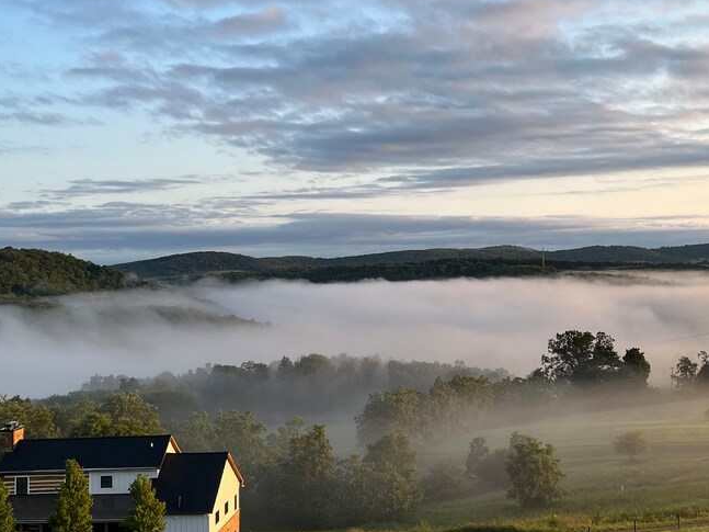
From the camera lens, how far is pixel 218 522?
181ft

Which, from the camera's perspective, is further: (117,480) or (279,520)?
(279,520)

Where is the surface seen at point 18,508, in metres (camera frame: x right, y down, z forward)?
(-20.68, 14.91, 56.51)

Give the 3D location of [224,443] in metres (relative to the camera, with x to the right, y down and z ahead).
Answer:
(-11.75, 16.15, 81.82)

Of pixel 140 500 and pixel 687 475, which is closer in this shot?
pixel 140 500

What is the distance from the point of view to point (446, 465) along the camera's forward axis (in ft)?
251

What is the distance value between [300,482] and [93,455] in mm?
20596

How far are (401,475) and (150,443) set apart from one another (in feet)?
70.5

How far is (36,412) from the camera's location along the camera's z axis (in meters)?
71.6

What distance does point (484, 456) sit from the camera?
262 feet

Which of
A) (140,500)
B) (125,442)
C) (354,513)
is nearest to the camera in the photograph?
(140,500)

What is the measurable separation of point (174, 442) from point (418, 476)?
2405 cm

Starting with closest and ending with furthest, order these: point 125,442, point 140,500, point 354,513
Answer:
point 140,500 → point 125,442 → point 354,513

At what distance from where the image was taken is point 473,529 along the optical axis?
172ft

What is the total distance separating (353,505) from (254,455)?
13.2 meters

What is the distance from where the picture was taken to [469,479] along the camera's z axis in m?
77.8

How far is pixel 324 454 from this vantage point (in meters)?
73.8

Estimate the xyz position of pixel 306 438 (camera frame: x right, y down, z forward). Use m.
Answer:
(-3.94, 14.48, 75.12)

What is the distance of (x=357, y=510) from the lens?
69.6 meters

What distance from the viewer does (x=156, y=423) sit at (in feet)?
255

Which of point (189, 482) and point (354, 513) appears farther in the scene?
point (354, 513)

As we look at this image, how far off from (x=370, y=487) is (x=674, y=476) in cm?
2314

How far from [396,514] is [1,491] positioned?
30.2 metres
